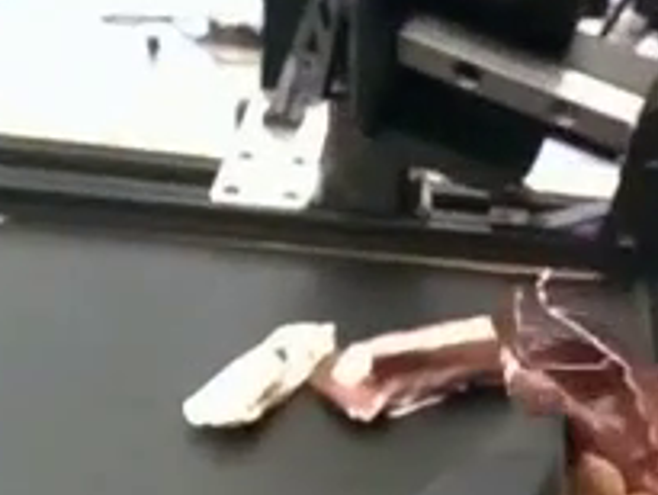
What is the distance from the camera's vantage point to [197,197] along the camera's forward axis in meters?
0.585

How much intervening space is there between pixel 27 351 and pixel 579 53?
329 mm

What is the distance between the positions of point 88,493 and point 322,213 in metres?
0.231

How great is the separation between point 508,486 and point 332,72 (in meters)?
0.490

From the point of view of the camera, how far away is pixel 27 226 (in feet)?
1.883

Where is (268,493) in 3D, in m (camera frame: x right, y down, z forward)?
(-0.020, 0.088, 0.386)

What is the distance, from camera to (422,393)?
44.0 centimetres

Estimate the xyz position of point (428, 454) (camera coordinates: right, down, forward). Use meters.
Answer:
(0.040, 0.082, 0.410)

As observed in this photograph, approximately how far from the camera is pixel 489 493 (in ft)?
0.271

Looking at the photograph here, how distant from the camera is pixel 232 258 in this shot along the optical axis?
559 mm

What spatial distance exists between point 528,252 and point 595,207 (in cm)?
6.1

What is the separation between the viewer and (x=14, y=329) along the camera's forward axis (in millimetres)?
482

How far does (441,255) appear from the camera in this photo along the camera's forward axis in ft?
1.868

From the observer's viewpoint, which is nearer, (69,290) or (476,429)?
(476,429)

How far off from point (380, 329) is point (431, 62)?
31.1cm

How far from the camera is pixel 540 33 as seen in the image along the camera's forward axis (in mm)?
189

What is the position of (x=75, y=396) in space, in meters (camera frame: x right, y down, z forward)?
(-0.095, 0.059, 0.438)

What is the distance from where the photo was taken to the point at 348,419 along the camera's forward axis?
16.97 inches

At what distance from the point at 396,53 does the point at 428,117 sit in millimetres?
22
